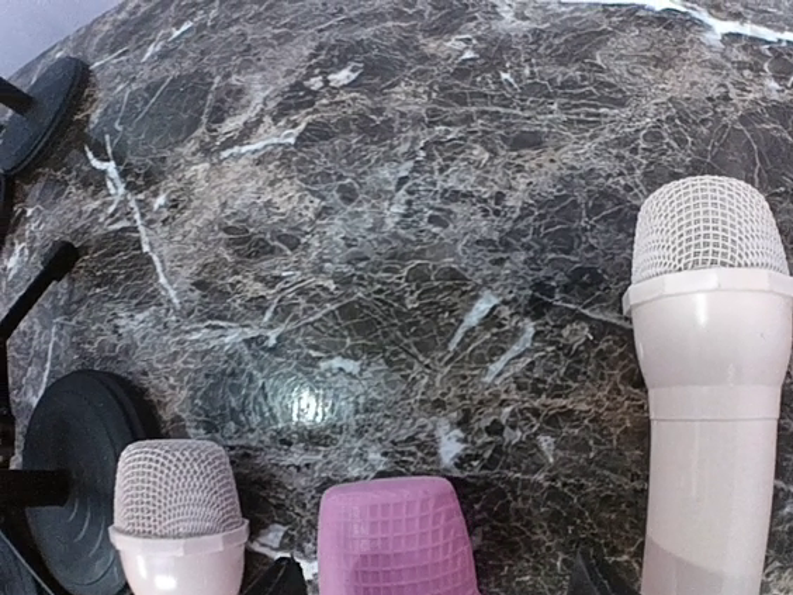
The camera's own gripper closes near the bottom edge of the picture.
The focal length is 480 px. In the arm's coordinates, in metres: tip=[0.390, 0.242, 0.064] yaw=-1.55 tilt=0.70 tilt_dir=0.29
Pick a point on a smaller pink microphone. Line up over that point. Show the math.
Smaller pink microphone: at (398, 584)
Going straight down, the gripper lands at: (457, 561)
Gap right in the picture ≈ -0.012 m
Gap up in the picture ≈ -0.005 m
Picture right, in the arm's axes = (cos(yaw), sin(yaw)) = (cos(-1.55), sin(-1.55)) = (0.021, -1.000)
Picture up, in the arm's axes = (-sin(yaw), cos(yaw)) = (1.000, 0.021)
Move = gap right × picture right + gap up × picture up = -0.012 × (0.021, -1.000) + (-0.005) × (1.000, 0.021) = (-0.005, 0.012) m
Target = tip + move = (0.390, 0.242) + (-0.005, 0.012) = (0.385, 0.254) m
Distance to move = √((-0.005)² + 0.012²) = 0.013 m
Lined up to begin with (within 0.02 m)? 0.013 < 0.02, so yes
